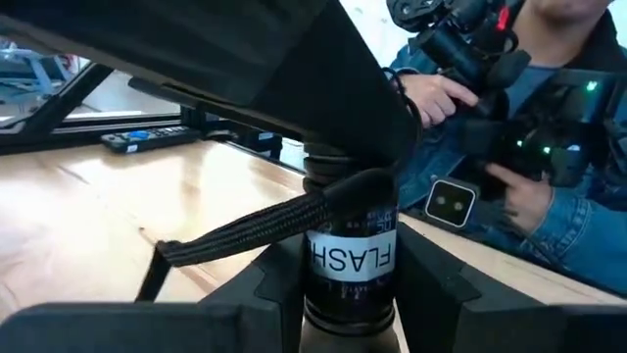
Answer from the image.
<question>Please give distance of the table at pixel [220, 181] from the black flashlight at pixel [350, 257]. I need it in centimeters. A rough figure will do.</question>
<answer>Just about 34 cm.</answer>
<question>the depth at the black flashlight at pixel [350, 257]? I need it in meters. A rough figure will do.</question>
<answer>I'd estimate 0.08 m.</answer>
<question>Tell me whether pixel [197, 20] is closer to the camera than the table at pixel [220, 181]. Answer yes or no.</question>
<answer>yes</answer>
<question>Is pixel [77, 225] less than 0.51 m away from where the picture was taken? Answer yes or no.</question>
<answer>yes</answer>
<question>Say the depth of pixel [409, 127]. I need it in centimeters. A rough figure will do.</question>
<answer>Approximately 8 cm.</answer>
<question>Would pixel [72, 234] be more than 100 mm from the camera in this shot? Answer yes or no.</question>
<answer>yes</answer>
